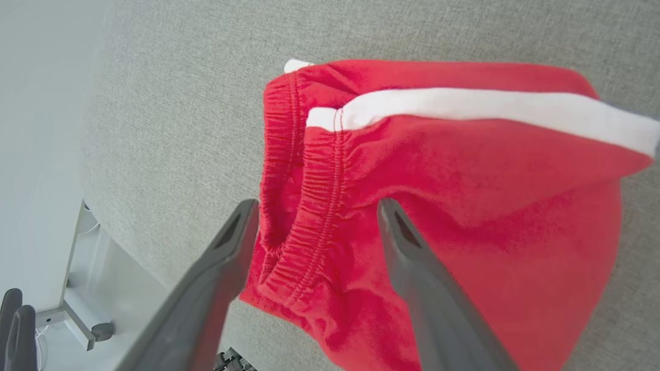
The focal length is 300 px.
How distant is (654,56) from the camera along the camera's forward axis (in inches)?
4.29

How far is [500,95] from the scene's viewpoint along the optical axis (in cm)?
9.1

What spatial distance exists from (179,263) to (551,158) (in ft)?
0.89

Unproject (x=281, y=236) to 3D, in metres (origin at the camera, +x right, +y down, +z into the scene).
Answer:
(-0.024, 0.024, 0.147)

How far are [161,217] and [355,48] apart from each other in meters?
0.22

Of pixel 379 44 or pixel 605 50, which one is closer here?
pixel 605 50

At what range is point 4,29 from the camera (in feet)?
1.76

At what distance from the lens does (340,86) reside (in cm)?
12.4

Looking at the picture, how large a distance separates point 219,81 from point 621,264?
0.791ft

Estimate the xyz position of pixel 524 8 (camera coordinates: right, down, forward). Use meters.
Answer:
(0.086, -0.078, 0.128)

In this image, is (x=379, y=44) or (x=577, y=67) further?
(x=379, y=44)

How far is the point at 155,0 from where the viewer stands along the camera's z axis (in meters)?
0.25

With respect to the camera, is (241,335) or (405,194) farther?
(241,335)

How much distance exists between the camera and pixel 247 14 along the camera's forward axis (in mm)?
200

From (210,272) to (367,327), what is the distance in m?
0.09

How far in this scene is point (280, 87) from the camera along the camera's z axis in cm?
13.3

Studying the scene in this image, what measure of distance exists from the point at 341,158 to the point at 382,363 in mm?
89

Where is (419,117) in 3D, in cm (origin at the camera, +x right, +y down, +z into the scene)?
(3.1, -2.4, 10.5)

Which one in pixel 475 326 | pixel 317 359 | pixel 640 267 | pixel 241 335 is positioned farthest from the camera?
pixel 241 335

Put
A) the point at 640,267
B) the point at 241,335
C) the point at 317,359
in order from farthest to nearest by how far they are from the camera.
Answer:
1. the point at 241,335
2. the point at 317,359
3. the point at 640,267

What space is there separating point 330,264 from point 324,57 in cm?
11.6

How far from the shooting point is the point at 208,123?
21.9 centimetres

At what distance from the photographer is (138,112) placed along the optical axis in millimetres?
267
